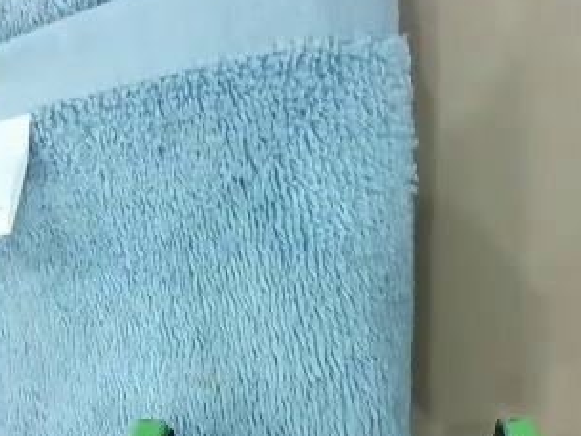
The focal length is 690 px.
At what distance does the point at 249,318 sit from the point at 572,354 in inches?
2.85

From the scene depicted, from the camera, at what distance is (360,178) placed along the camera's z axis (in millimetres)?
127

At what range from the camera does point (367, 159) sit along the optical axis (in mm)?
127

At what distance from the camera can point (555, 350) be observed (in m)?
0.145

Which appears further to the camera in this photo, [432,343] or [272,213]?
[432,343]

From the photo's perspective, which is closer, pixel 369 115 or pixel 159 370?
pixel 369 115

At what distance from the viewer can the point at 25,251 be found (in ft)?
0.520

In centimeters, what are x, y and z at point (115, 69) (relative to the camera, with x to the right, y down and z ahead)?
(-3.6, -3.1, 13.9)

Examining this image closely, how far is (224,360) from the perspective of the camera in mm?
143

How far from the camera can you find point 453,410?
0.514ft

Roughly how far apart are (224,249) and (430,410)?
0.064 m

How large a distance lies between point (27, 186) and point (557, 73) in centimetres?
11.9

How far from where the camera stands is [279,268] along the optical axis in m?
0.135

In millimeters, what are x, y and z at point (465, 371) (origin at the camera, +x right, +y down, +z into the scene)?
(40, 35, 153)

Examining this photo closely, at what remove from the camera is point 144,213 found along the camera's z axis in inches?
5.69

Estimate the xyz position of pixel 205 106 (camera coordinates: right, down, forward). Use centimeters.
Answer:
(-1.7, -2.2, 13.4)

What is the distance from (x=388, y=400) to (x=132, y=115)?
0.078m

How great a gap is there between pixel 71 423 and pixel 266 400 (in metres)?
0.058

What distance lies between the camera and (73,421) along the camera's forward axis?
164 millimetres

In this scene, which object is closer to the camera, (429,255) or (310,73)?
(310,73)

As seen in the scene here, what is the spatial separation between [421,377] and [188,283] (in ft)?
0.194
